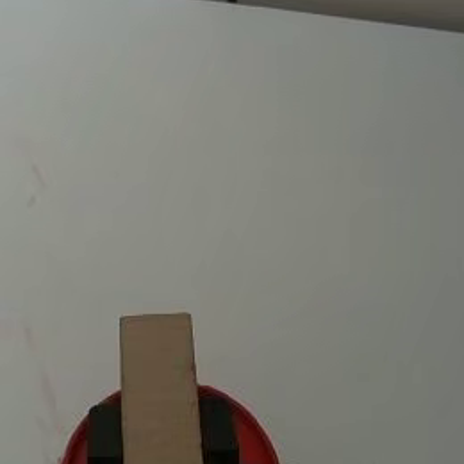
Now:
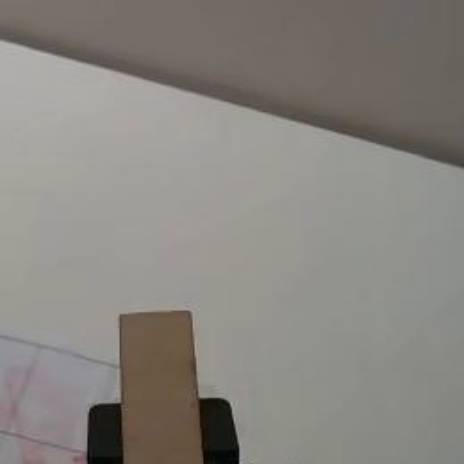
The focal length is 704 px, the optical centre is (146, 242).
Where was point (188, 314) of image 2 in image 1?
moved
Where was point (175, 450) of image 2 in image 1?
moved
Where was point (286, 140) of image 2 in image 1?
out of view
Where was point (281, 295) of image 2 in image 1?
out of view
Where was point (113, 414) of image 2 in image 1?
on the gripper
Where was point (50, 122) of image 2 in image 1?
out of view
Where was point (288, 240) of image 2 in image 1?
out of view
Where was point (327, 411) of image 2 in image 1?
out of view
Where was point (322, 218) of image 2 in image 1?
out of view
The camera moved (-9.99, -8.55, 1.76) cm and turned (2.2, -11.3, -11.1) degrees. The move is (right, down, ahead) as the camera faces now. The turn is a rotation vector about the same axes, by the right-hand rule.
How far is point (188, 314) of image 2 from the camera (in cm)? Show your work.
Same point in image 1: it moved, so can't triangulate
Depth: about 17.0 cm
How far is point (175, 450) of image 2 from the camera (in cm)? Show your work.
Same point in image 1: it moved, so can't triangulate
Depth: about 15.5 cm
